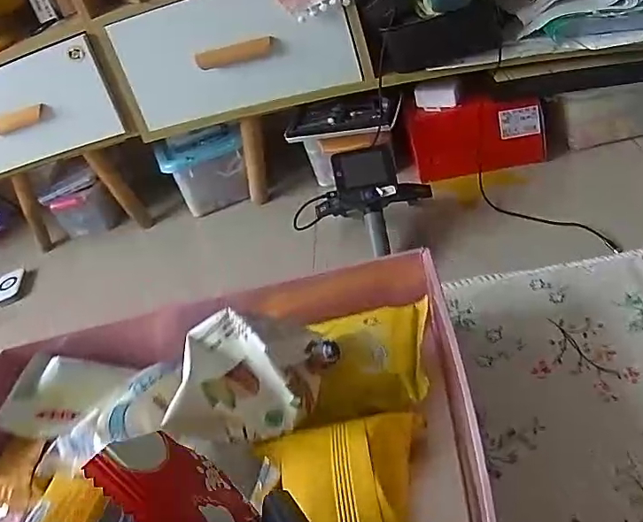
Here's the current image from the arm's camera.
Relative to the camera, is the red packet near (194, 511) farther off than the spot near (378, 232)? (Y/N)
N
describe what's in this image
A pink box full of packaged snacks sits in front of a wooden cabinet with white drawers, with storage bins and a red box on the floor beneath it and a floral cloth to the right.
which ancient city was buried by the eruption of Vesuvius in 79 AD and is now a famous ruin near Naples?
That was Pompeii.
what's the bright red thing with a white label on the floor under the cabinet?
It's a red box.
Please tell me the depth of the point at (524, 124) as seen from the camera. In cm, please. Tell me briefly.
104.0 centimeters or so.
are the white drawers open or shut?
Shut
